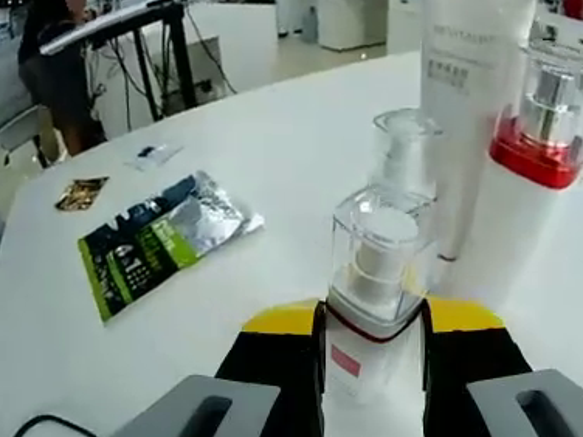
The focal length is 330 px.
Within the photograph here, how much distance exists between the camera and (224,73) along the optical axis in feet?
6.12

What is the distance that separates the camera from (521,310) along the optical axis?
0.17 m

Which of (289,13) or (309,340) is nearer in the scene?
(309,340)

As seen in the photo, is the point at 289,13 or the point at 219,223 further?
the point at 289,13

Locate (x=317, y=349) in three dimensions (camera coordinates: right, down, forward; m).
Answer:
(0.005, 0.036, 0.086)

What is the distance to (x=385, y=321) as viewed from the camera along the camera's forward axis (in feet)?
0.31

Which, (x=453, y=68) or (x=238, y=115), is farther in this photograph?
(x=238, y=115)

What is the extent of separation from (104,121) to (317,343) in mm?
2028

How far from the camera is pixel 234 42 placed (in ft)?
5.80

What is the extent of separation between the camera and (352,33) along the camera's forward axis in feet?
10.82

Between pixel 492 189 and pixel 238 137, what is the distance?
33.6cm

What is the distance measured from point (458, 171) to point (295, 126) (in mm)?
295

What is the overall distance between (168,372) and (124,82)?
1873 millimetres

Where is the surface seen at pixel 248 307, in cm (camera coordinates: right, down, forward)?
(-3.0, 6.0, 21.5)

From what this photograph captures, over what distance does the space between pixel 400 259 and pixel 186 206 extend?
0.25m

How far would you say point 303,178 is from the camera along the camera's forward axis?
0.32m

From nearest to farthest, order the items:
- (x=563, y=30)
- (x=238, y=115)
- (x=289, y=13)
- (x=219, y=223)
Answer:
1. (x=219, y=223)
2. (x=238, y=115)
3. (x=563, y=30)
4. (x=289, y=13)

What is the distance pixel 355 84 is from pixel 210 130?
253 mm

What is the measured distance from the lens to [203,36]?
1.69m

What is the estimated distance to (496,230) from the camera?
4.44 inches

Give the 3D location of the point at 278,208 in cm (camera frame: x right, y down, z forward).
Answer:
(-1.2, -0.9, 28.7)

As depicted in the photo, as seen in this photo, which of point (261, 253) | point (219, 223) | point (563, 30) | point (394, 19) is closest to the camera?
point (261, 253)

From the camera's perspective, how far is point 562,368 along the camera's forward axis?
132mm
